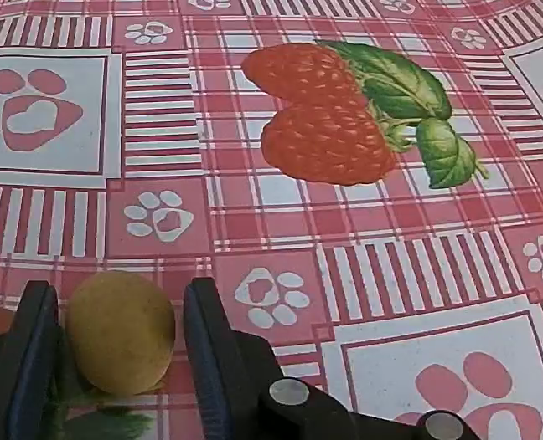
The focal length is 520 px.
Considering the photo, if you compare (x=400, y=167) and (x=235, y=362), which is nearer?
(x=235, y=362)

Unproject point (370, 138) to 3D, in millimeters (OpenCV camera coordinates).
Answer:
(36, -28, 181)

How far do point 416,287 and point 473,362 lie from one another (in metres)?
0.029

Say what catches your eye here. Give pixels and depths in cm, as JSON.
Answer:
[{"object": "yellow fruit", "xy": [123, 331], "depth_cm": 10.4}]

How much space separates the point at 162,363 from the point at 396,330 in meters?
0.065

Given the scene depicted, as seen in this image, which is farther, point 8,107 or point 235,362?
point 8,107

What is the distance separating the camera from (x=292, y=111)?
7.19 inches

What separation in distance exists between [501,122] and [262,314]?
0.134 metres

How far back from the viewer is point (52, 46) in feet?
0.608

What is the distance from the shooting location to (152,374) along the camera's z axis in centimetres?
11.0

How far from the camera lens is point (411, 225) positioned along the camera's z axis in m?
0.160

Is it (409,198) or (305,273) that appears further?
(409,198)

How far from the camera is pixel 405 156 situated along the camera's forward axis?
17.8 centimetres

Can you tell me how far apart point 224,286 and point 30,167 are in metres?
0.072

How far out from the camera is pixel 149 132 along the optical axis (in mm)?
166

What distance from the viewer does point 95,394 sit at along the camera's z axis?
4.43 inches

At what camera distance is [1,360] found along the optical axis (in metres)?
0.079

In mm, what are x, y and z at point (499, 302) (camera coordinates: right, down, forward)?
(72, 26, 148)
